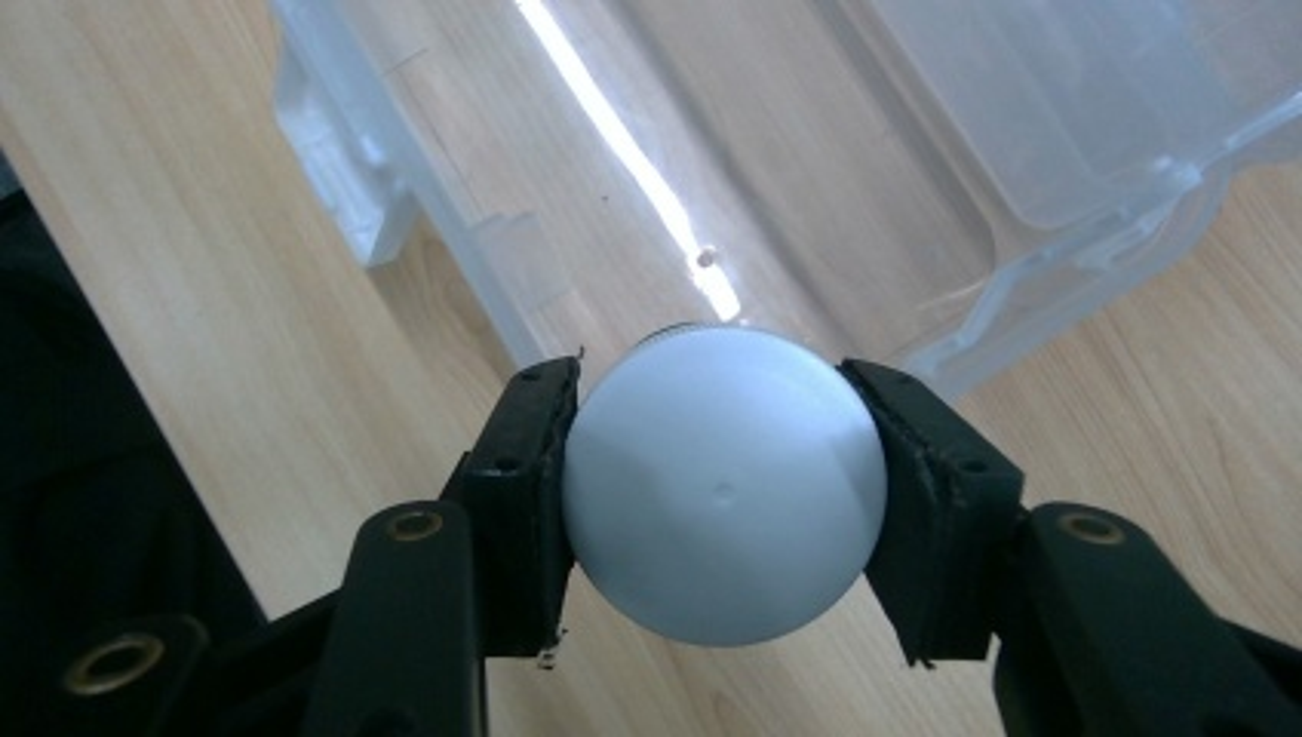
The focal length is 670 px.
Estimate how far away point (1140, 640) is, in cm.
5.2
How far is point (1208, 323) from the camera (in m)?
0.269
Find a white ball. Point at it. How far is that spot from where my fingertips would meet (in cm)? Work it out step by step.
Where the fingertips would meet: pixel (702, 407), depth ≈ 11.2 cm
White ball: pixel (726, 465), depth ≈ 8.0 cm
Ahead = object depth - fingertip depth = 8.0 - 11.2 = -3.2 cm
Right of the fingertips ≈ 0.0 cm
Down from the fingertips ≈ 0.5 cm
Distance = sqrt(ahead^2 + right^2 + down^2) = sqrt((-3.2)^2 + 0.0^2 + 0.5^2) = 3.2 cm
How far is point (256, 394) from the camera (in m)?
0.268
